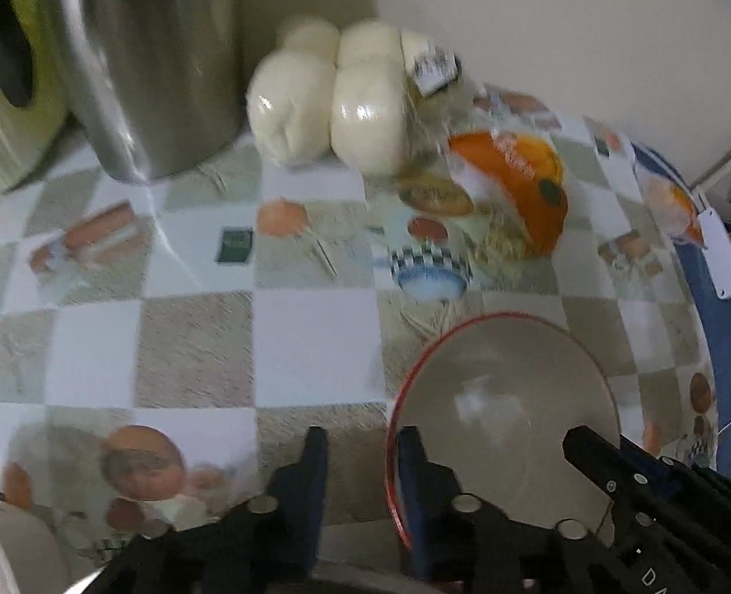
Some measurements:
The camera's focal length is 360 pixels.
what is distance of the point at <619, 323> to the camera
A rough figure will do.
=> Approximately 9 inches
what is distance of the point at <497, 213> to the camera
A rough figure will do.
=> Approximately 9 inches
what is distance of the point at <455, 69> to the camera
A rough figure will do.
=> Approximately 8 inches
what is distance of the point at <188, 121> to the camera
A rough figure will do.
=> Approximately 8 inches
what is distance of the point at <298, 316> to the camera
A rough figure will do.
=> Approximately 7 inches
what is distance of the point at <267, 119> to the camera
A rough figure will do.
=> Approximately 7 inches
